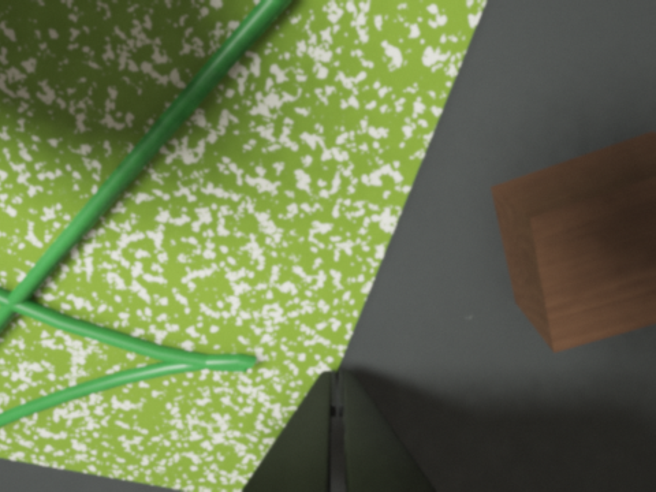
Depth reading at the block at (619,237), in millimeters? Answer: 91
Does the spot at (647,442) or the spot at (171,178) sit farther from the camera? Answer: spot at (647,442)
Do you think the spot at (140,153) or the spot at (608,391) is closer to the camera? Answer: spot at (140,153)
